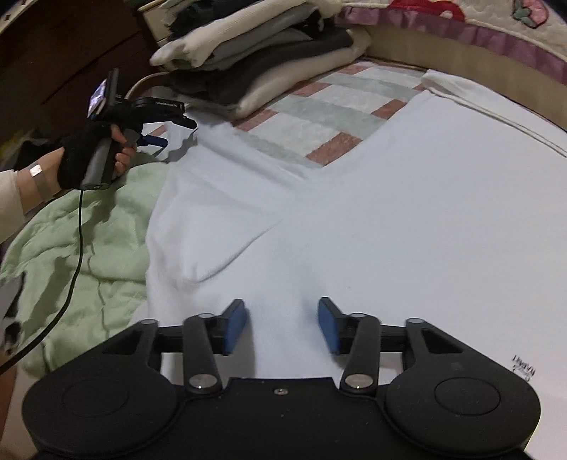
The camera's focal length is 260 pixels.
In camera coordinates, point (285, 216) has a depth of 25 centimetres.
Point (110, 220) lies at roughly 31 centimetres from the camera.
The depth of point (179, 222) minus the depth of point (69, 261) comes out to -9 centimetres.
